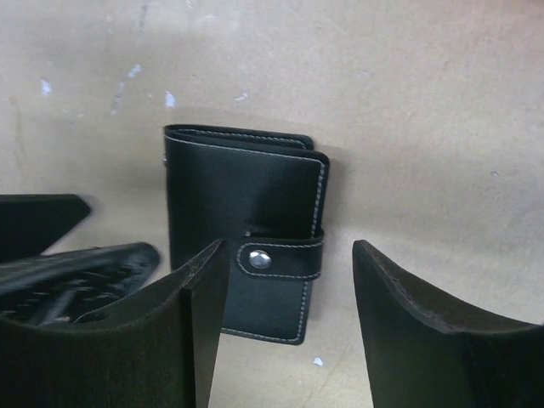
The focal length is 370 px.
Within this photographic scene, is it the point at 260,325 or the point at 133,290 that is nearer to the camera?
the point at 133,290

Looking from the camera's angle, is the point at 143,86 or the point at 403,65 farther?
the point at 143,86

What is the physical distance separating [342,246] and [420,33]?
10.1 centimetres

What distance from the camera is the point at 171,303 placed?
0.085 metres

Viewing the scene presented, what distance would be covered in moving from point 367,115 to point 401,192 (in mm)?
39

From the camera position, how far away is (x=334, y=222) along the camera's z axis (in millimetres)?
181

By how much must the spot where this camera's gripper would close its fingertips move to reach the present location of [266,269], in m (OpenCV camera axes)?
(-0.010, 0.013, 0.022)

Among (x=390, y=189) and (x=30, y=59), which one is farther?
(x=30, y=59)

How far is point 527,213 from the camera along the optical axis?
154 millimetres

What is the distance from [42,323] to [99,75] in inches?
4.78

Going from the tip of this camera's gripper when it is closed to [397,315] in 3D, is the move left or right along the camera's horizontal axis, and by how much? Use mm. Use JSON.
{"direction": "right", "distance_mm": 22}

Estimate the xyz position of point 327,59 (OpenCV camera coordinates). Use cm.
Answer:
(2.4, -6.2, 15.7)

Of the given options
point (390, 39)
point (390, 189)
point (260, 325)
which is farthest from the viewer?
point (260, 325)

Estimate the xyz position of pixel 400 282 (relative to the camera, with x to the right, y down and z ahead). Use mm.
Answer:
(34, 21, 96)

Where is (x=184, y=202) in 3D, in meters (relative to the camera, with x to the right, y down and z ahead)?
(-0.043, -0.001, 0.183)

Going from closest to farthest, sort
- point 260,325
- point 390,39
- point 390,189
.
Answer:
point 390,39, point 390,189, point 260,325

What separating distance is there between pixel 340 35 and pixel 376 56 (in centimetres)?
1.7

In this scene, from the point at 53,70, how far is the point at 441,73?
0.616ft

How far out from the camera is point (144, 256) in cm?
15.4

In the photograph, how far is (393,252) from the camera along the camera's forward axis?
0.177m

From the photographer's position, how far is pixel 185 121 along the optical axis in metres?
0.185

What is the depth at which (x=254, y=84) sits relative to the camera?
0.169 metres

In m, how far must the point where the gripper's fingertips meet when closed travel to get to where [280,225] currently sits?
0.024

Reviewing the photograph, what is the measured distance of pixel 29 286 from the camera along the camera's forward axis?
4.72 inches

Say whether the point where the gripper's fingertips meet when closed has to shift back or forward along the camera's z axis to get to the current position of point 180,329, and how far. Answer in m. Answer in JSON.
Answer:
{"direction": "back", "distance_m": 0.063}

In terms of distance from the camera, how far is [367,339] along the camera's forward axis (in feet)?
0.391

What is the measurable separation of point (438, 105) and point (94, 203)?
0.188 metres
